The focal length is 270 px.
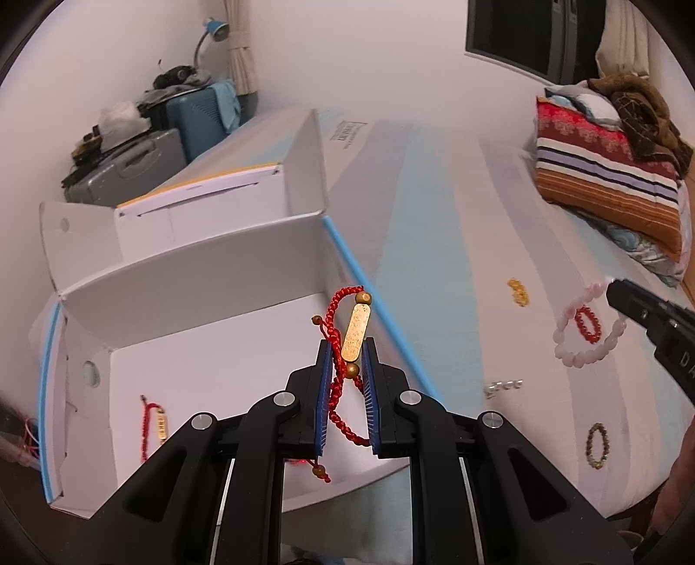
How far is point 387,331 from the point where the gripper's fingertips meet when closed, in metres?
0.060

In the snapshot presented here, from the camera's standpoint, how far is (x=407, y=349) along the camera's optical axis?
16.9 cm

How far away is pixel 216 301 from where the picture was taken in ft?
0.937

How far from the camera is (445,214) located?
0.531m

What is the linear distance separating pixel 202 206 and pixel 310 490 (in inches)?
17.84

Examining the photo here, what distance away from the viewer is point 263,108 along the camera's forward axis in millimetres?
1088

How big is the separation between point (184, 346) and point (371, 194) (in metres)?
0.483

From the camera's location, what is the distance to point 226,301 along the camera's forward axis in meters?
0.291

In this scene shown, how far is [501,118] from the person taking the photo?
2.872 ft

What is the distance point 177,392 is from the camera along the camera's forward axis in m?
0.240

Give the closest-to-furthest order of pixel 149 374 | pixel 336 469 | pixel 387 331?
pixel 387 331 < pixel 336 469 < pixel 149 374

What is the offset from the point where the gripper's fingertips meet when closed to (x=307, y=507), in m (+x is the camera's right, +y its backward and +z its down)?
(-0.034, -0.048, 0.166)

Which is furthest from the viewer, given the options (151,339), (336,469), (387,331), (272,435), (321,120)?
(321,120)

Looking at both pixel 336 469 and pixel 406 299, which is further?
pixel 406 299

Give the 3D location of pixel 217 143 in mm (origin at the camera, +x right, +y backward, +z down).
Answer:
(-547, -934, -608)

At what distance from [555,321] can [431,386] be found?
0.330 meters

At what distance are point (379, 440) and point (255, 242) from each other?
232mm

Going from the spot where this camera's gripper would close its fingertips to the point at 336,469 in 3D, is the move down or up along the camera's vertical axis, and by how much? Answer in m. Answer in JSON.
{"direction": "down", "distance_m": 0.135}

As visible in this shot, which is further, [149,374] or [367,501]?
[149,374]

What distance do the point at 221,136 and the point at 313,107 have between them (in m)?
0.449

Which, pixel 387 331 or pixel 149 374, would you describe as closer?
pixel 387 331

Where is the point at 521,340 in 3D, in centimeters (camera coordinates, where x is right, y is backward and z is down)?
(24.0, -30.3, 7.6)

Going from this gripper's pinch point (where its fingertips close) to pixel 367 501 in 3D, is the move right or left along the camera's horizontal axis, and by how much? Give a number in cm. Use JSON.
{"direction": "right", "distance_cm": 2.0}

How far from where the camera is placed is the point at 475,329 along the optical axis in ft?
1.037

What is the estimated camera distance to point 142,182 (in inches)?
24.85

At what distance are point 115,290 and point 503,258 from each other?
587 millimetres

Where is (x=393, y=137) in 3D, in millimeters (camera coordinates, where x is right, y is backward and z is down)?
(179, -876, -551)
